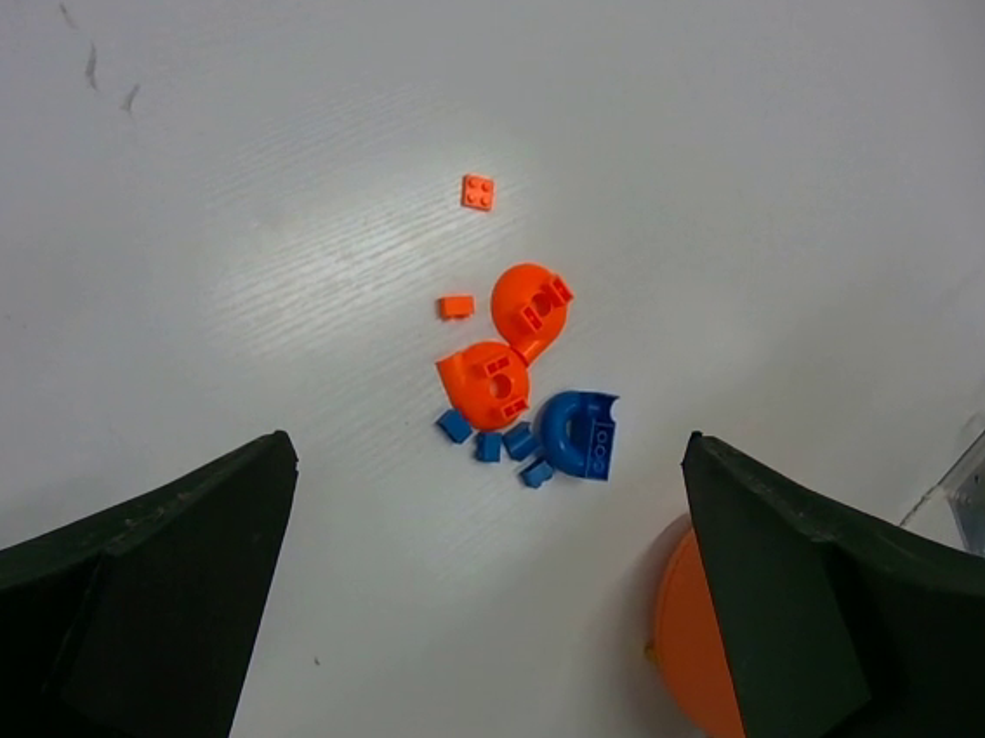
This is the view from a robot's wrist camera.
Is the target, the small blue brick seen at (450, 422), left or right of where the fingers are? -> left
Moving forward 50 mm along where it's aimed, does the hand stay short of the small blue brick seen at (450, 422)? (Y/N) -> Y.
